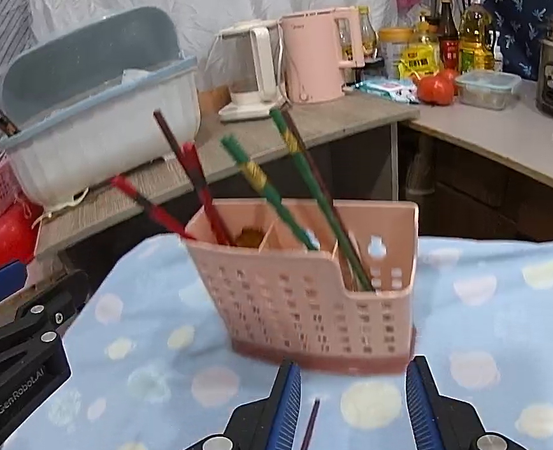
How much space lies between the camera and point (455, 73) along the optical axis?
0.909m

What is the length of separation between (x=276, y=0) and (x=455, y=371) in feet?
3.324

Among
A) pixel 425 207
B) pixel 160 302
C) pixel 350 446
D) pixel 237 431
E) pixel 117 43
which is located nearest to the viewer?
pixel 237 431

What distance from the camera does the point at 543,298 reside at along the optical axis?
338 mm

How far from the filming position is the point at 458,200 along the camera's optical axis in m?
0.927

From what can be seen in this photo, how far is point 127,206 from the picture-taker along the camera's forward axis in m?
0.634

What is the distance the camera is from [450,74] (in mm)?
898

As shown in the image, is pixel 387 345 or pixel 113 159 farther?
pixel 113 159

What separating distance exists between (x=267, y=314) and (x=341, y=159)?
84.4 cm

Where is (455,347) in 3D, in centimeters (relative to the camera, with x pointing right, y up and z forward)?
(16.6, -11.4, 32.9)

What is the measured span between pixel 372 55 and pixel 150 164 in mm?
701

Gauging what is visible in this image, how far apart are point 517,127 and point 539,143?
0.286 ft

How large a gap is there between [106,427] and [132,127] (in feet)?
1.690

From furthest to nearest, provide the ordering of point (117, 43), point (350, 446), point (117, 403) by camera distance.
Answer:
point (117, 43), point (117, 403), point (350, 446)

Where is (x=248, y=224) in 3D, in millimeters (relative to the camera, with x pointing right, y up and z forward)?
(-26, 1, 363)

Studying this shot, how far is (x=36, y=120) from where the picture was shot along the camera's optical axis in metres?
0.787

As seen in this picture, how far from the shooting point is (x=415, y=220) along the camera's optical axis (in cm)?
28.3

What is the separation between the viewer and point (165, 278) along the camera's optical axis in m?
0.515

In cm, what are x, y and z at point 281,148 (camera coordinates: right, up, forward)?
(0.6, 13.9, 71.1)

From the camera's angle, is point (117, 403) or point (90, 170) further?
point (90, 170)

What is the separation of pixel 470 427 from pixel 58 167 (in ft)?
2.439

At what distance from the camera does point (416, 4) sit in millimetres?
1126

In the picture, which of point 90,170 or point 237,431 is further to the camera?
point 90,170
